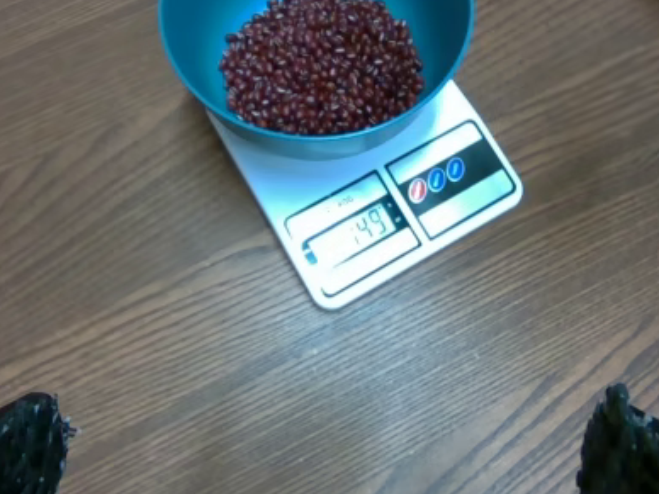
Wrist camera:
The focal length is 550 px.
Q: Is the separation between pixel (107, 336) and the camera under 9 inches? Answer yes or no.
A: No
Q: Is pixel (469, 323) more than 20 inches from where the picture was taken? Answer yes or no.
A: No
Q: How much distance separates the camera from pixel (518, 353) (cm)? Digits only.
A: 33.7
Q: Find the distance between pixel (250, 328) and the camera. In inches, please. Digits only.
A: 13.5
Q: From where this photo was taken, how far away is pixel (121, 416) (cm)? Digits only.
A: 32.9
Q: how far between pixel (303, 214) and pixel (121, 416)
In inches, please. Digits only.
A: 6.3
